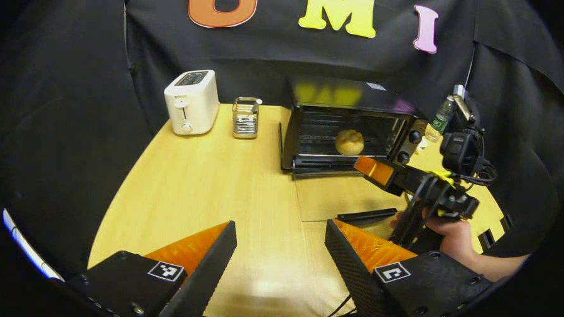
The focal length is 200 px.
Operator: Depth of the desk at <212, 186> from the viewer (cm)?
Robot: 44.3 centimeters.
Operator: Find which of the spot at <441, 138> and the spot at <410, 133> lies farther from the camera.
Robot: The spot at <441, 138>.
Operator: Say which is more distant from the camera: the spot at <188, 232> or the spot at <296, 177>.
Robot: The spot at <296, 177>.
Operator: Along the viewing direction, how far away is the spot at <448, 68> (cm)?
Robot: 73.3 centimeters.
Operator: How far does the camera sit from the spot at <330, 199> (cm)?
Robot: 44.2 centimeters.
